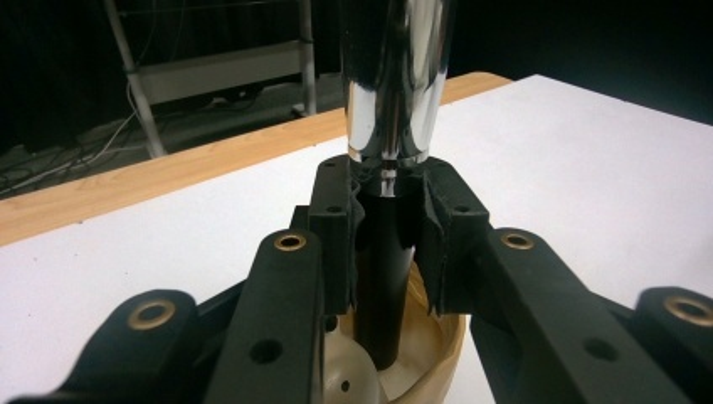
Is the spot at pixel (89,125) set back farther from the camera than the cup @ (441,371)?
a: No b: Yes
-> b
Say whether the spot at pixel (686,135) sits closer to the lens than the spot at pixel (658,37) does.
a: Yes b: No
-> a
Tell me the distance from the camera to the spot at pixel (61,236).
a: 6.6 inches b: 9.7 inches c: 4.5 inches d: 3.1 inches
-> b
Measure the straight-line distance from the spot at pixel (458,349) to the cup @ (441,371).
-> 0.3 inches.
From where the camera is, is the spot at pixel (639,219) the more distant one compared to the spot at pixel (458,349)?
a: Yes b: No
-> a
